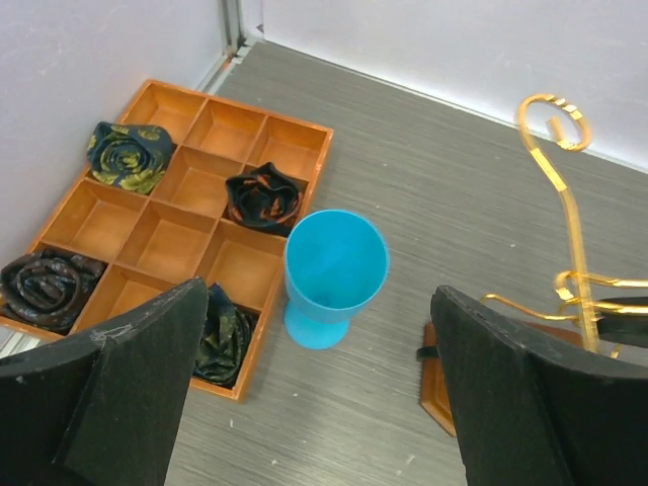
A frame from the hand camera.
> Need the left-right offset of the wooden tray @ column 172, row 235 wrt the fingertips. (Unit: m) Roughly is fine.
0.18 m left
